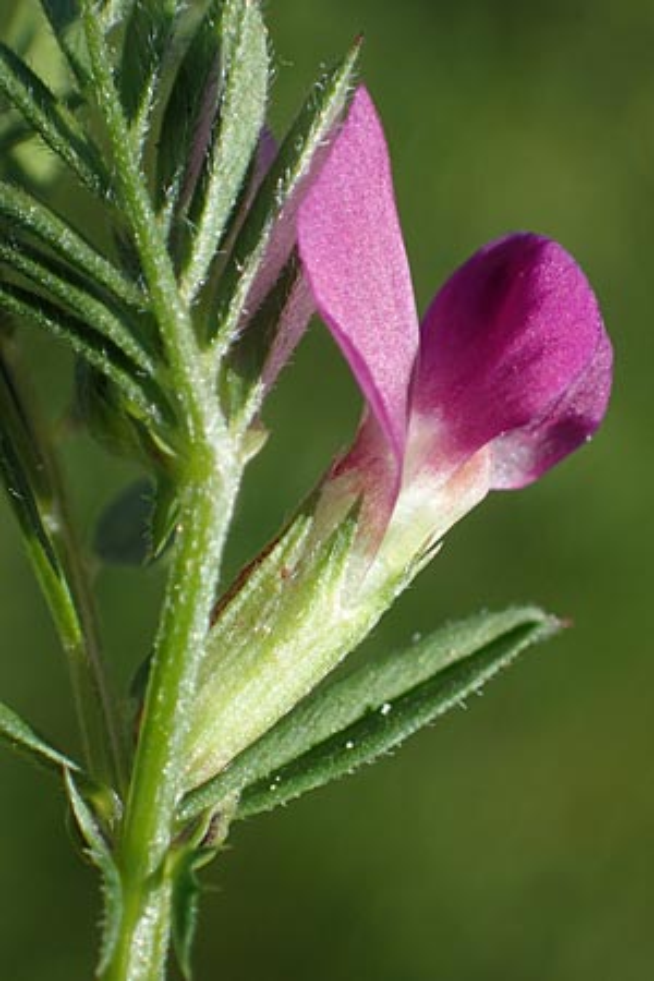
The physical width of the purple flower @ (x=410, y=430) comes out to 0.3 inches.
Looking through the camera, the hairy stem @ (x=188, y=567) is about 3.2 inches away.
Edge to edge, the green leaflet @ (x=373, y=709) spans 0.1 inches.
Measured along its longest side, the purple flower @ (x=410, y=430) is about 0.7 inches.
